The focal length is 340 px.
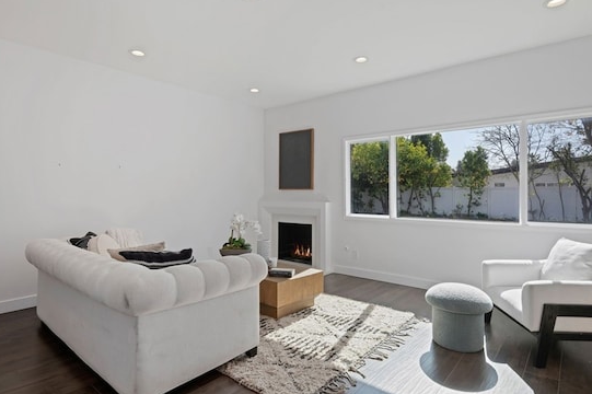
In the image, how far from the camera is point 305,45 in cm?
342

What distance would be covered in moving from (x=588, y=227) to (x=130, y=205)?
16.6 ft

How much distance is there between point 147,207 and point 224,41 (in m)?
2.42

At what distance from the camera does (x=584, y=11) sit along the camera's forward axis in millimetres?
2707

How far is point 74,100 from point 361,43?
3.24m

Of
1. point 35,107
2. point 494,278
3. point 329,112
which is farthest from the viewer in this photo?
point 329,112

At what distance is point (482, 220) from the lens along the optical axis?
12.8 ft

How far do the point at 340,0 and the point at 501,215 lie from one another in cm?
288

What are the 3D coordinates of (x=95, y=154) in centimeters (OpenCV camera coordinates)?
(-237, -50, 404)

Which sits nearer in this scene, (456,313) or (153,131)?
(456,313)

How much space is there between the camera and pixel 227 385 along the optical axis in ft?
6.97

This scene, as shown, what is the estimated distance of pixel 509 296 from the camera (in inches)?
107

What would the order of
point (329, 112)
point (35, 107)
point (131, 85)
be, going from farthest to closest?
point (329, 112) → point (131, 85) → point (35, 107)

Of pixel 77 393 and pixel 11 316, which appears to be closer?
pixel 77 393

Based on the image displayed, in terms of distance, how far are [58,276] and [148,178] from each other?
7.76 feet

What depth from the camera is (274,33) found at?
316 centimetres

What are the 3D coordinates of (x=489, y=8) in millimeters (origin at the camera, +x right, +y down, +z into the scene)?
(1574, -1533, 2672)

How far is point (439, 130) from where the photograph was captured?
4.16m

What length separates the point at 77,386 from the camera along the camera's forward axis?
6.95 ft

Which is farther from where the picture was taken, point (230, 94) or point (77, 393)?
point (230, 94)

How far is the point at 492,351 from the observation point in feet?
8.40

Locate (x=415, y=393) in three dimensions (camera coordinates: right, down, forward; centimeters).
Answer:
(73, 119, 205)

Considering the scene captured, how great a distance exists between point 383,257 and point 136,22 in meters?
3.88
